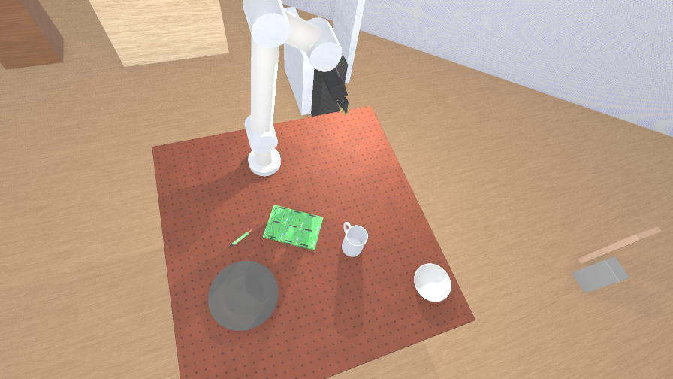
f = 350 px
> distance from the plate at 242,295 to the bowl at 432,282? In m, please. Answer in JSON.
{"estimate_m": 0.65}
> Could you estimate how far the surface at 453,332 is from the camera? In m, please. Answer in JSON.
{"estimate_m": 2.06}
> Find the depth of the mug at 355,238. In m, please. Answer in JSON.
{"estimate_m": 1.27}
